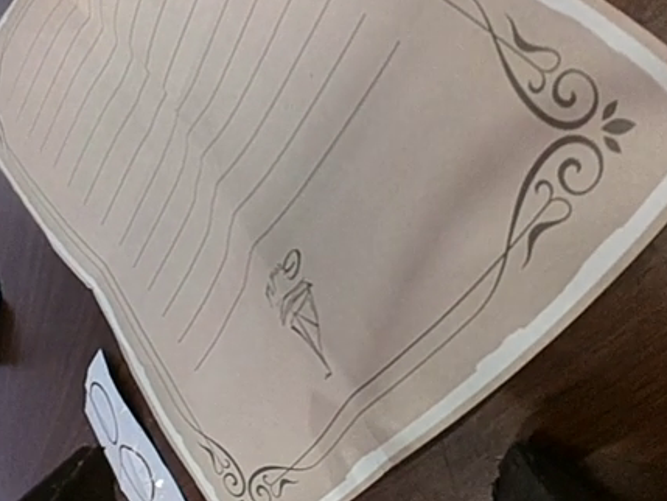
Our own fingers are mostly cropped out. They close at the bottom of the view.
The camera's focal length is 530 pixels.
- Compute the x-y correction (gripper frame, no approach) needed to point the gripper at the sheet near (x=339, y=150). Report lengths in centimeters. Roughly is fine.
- Right 1cm / up 5cm.
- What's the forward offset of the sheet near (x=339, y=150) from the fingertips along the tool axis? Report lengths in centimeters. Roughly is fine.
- 5cm.
